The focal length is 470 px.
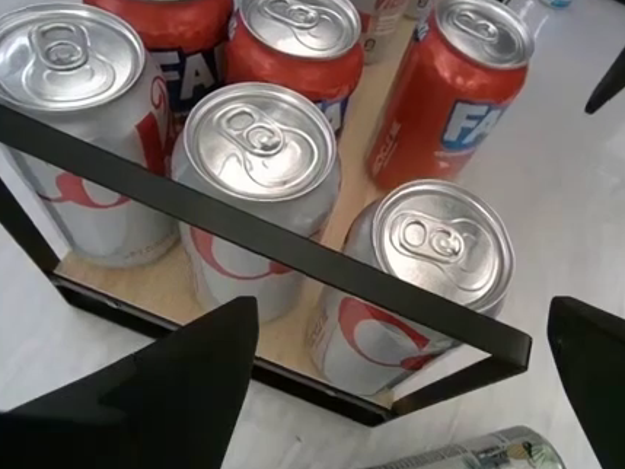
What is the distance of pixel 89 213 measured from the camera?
211 millimetres

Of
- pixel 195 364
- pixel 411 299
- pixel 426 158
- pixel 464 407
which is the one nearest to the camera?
pixel 195 364

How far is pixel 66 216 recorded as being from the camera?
21.7 centimetres

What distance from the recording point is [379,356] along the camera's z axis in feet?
0.624

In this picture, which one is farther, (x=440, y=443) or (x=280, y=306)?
(x=440, y=443)

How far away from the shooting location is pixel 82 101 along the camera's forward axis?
6.69 inches

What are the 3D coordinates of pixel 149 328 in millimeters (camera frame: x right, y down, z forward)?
(-95, 55, 287)

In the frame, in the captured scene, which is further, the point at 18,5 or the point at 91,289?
the point at 18,5

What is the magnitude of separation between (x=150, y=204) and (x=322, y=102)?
3.99 inches

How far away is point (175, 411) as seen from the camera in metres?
0.071

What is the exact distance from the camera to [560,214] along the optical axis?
397 millimetres

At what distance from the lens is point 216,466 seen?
87 millimetres

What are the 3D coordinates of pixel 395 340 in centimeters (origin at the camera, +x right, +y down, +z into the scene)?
(3.1, 3.9, 17.1)

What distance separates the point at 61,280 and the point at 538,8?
575 mm

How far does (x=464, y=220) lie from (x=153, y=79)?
0.428 feet

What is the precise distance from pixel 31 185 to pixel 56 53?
0.059 metres

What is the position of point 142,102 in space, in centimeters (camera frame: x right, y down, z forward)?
(-6.3, -4.9, 18.1)

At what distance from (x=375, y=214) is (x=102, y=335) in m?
0.206

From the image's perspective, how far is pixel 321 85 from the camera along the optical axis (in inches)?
8.06

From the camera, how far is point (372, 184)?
1.051ft

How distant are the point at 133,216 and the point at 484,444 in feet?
0.721

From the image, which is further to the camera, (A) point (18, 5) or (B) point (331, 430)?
(A) point (18, 5)

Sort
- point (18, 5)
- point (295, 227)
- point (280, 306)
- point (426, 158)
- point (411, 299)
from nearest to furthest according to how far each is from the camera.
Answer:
point (411, 299) < point (295, 227) < point (280, 306) < point (426, 158) < point (18, 5)
